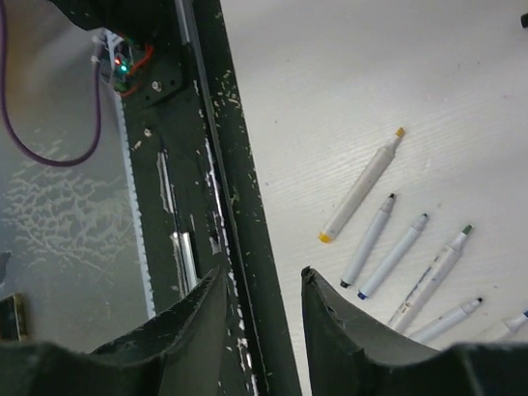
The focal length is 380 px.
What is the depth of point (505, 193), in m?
0.265
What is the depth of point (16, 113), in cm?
59.5
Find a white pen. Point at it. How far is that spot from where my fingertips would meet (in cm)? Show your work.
Where the fingertips would meet: pixel (263, 273), depth ≈ 14.9 cm
White pen: pixel (382, 157), depth ≈ 30.1 cm
Forward = object depth - fingertip depth = 30.1 - 14.9 = 15.2 cm
Right of the fingertips ≈ 9.3 cm
Down from the fingertips ≈ -7.5 cm
Straight-line distance = √(forward² + right² + down²) = √(15.2² + 9.3² + (-7.5)²) = 19.3 cm
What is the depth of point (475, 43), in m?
0.277
